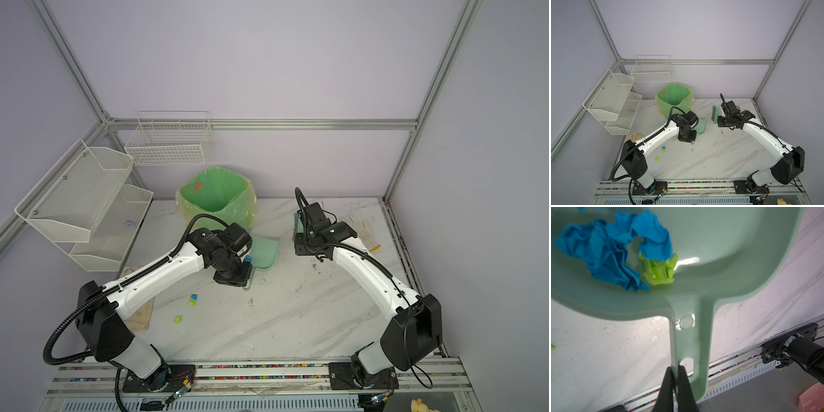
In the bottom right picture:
Out of the pale green dustpan at (710, 251) and the point at (748, 307), which is closer in?
Answer: the pale green dustpan at (710, 251)
closer one? the point at (805, 264) / the point at (709, 342)
Answer: the point at (709, 342)
Along the viewing direction, how far away is the point at (708, 400)? I need it in centimetres. A rough figure will do. Say it as you would aloud.
Answer: thirty-seven centimetres
Is the point at (746, 247) further back in the scene than the point at (812, 255)? Write 1 for yes and 0 for no.
Answer: 0
Are the camera and the point at (717, 243) separated by more than 4.1 centimetres? Write 1 for yes and 0 for no.
Answer: 1
The point at (746, 247) to the point at (805, 264), how far? I need it in centimetres. A rough figure will do. Say it as you would aloud.
Answer: thirty-two centimetres
Find the real distance, not the image one, between the pale green dustpan at (710, 251) and the point at (748, 307). I need it in centimetres. A rough figure will do. Say it as you would aloud.
Answer: twenty-four centimetres
What distance separates the point at (812, 255) from the point at (717, 243)? I need it in centimetres. A rough figure will do. Say it as you would aloud.
Answer: thirty-six centimetres
